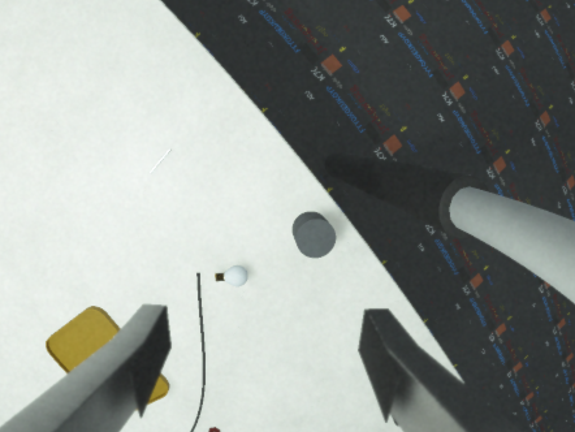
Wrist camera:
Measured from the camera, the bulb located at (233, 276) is 0.424 m away.
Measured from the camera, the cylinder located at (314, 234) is 0.403 m away.
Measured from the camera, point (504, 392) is 1.567 m away.
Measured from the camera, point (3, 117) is 0.374 m away.
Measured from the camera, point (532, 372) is 1.565 m away.
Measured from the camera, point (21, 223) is 0.408 m away.
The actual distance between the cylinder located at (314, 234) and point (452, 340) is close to 1.374 m.
